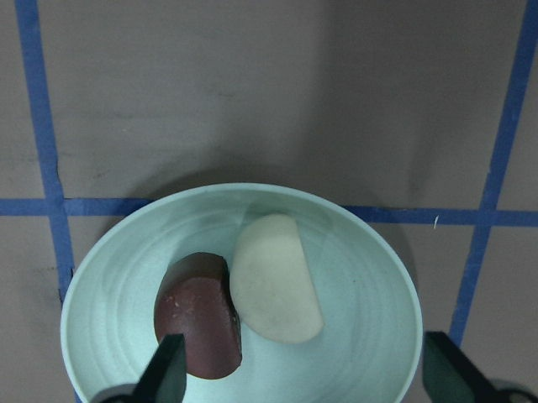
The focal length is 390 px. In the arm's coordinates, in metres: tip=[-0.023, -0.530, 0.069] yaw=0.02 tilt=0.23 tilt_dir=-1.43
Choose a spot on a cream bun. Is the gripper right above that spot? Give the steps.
Cream bun: pixel (276, 280)
Where the gripper would land: (295, 303)
Gap right in the image ≈ -0.010 m
Gap up in the image ≈ 0.012 m
Image right, in the arm's axes = (cos(yaw), sin(yaw)) = (cos(0.02), sin(0.02)) = (1.000, 0.020)
Image up, in the arm's axes = (-sin(yaw), cos(yaw)) = (-0.020, 1.000)
Move = gap right · image right + gap up · image up = -0.010 · (1.000, 0.020) + 0.012 · (-0.020, 1.000) = (-0.010, 0.012) m
New position = tip + move = (-0.023, -0.530) + (-0.010, 0.012) = (-0.033, -0.518) m
Distance to move = √((-0.010)² + 0.012²) = 0.016 m
Lined up (within 0.02 m)? 0.016 < 0.02, so yes
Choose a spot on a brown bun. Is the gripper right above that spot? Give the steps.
Brown bun: pixel (199, 316)
Where the gripper would land: (295, 303)
Gap right in the image ≈ -0.047 m
Gap up in the image ≈ -0.006 m
Image right, in the arm's axes = (cos(yaw), sin(yaw)) = (cos(0.02), sin(0.02)) = (1.000, 0.020)
Image up, in the arm's axes = (-sin(yaw), cos(yaw)) = (-0.020, 1.000)
Move = gap right · image right + gap up · image up = -0.047 · (1.000, 0.020) + (-0.006) · (-0.020, 1.000) = (-0.047, -0.007) m
New position = tip + move = (-0.023, -0.530) + (-0.047, -0.007) = (-0.070, -0.537) m
Distance to move = √((-0.047)² + (-0.007)²) = 0.048 m
Lined up (within 0.02 m)? 0.048 ≥ 0.02, so no
